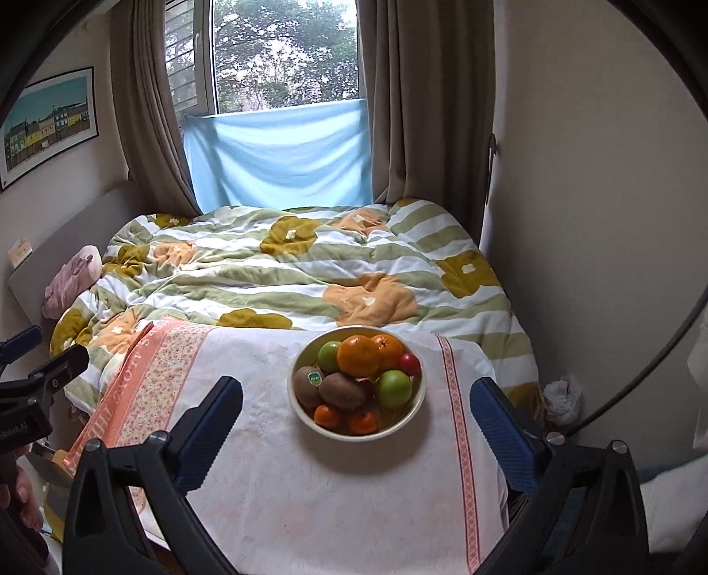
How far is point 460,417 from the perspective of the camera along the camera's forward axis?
1.135ft

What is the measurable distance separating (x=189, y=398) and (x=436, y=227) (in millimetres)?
1008

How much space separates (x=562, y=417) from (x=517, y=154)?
1.005 metres

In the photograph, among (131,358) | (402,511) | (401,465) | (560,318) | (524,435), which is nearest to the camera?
(524,435)

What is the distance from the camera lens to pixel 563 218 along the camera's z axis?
2.172 ft

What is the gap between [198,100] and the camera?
1.064 m

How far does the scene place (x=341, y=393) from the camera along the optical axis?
32.5 cm

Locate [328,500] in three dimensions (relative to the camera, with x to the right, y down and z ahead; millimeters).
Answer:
(-32, 243, 268)

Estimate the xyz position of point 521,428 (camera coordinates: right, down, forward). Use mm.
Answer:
(57, 43, 72)

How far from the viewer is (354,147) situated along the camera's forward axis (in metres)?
1.314

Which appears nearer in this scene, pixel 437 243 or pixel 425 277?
pixel 425 277

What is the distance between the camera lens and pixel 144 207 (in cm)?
125.8

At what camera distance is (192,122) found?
1.142 meters

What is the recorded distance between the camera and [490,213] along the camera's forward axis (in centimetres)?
121.2

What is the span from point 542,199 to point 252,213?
4.068ft

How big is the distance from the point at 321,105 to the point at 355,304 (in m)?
1.126

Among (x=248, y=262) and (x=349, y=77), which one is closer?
(x=248, y=262)

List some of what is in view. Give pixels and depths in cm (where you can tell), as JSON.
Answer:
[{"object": "crumpled white bag", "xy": [562, 398], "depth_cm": 57.9}, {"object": "cream bowl", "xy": [305, 414], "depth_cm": 34.3}, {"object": "small red fruit", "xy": [409, 364], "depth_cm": 37.1}, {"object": "cloth-covered table", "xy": [336, 496], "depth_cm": 27.3}, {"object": "flowered green-striped quilt", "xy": [310, 270], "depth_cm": 91.5}, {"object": "pink pillow", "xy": [73, 279]}]
